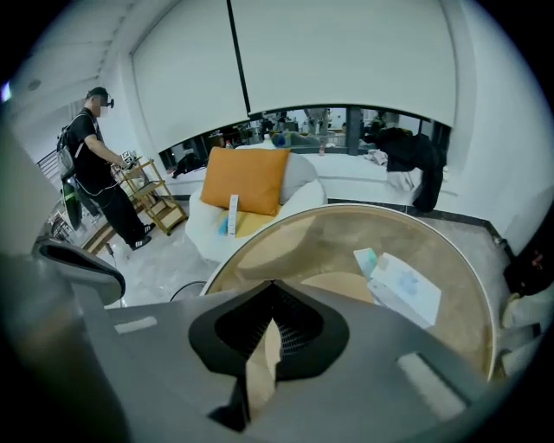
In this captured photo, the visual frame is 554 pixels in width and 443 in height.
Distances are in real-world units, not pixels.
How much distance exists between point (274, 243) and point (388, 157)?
37.20 inches

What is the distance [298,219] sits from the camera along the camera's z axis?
340 millimetres

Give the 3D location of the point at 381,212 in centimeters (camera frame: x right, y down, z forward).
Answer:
(29.7, -1.5, 30.5)

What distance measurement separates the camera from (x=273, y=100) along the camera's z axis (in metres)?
0.80

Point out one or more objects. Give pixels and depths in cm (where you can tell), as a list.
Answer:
- small green packet (364, 260): 19.7 cm
- person (100, 173)
- wooden rack (151, 202)
- white packet (406, 291)
- orange cushion (243, 181): 67.7 cm

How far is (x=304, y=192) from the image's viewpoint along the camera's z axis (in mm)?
643

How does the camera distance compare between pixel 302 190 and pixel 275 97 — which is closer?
pixel 302 190

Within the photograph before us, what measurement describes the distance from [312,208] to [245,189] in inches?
17.33

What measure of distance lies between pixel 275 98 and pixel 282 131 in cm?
54.5

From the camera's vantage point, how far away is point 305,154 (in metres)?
1.06

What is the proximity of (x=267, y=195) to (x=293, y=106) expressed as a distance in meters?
0.80

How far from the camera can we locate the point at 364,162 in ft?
2.66

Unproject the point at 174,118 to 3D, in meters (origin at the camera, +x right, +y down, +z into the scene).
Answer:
(-1.172, -1.156, 1.077)

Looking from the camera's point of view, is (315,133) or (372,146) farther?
(315,133)

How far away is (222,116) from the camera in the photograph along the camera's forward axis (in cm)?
96.5

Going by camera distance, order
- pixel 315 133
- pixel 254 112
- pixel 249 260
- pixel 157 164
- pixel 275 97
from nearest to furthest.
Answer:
pixel 249 260
pixel 275 97
pixel 254 112
pixel 315 133
pixel 157 164

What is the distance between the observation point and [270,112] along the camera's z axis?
1.06 m

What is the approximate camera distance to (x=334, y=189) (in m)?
0.91
